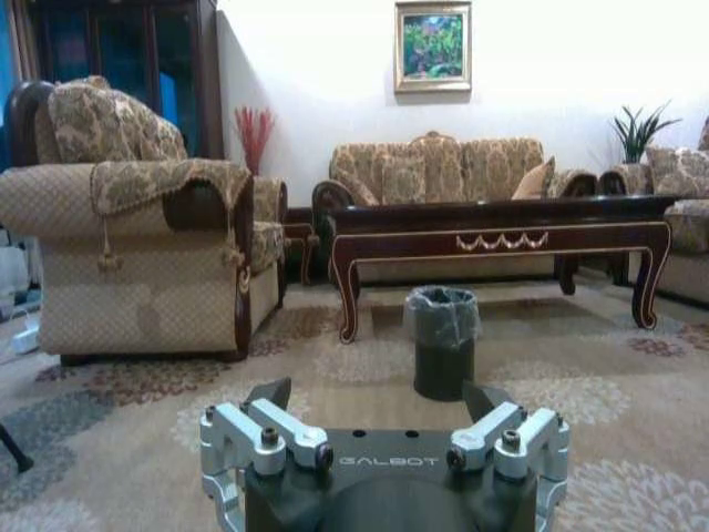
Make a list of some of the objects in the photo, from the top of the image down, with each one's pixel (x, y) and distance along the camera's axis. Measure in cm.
framed painting: [433, 42]; 357.1 cm
dark wooden cabinet: [163, 53]; 324.0 cm
beige cushion: [91, 122]; 150.0 cm
red decorative plant: [254, 128]; 360.2 cm
green potted plant: [635, 133]; 345.0 cm
floral patterned sofa: [432, 167]; 342.0 cm
floral patterned sofa: [684, 172]; 228.6 cm
beige cushion: [682, 172]; 228.6 cm
beige cushion: [403, 177]; 325.6 cm
beige cushion: [531, 185]; 309.4 cm
wooden side table: [298, 226]; 290.1 cm
dark wooden coffee table: [567, 228]; 171.1 cm
beige cushion: [267, 243]; 186.7 cm
beige patterned armchair: [146, 246]; 155.7 cm
black trash can: [442, 321]; 119.8 cm

